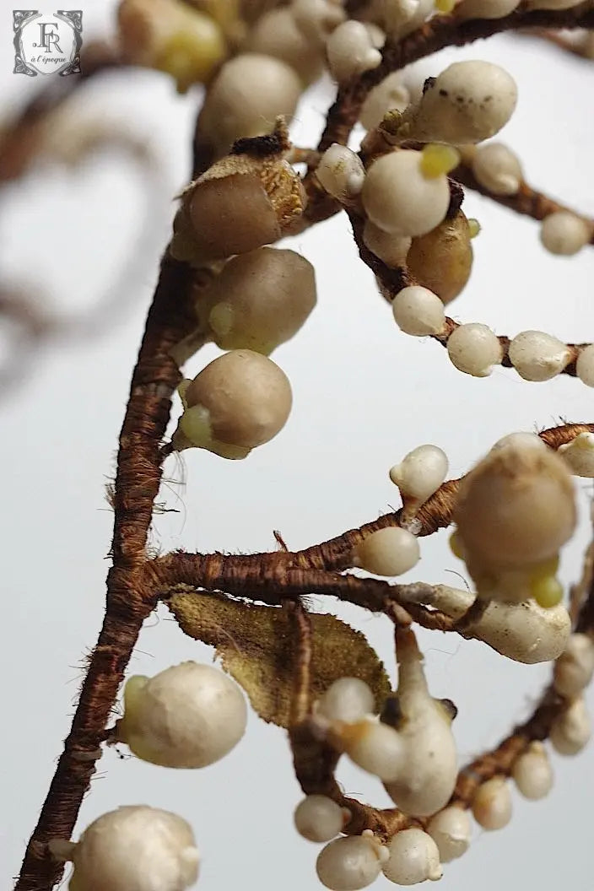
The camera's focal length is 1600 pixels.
| deeper object, the pale beige bud seen at [236, 207] vs the spot at pixel [111, 203] | spot at pixel [111, 203] |
| the olive green leaf z distance from camera (cm) | 10.2 |
| more remote of the spot at pixel [172, 591] and the spot at pixel [94, 181] | spot at pixel [94, 181] |
| est. distance the pale beige bud seen at [236, 207] to the spot at pixel [312, 19] (cm) | 2.0 |
| the small round white bead seen at [182, 715] depth from viewpoint (cm) | 9.4 |
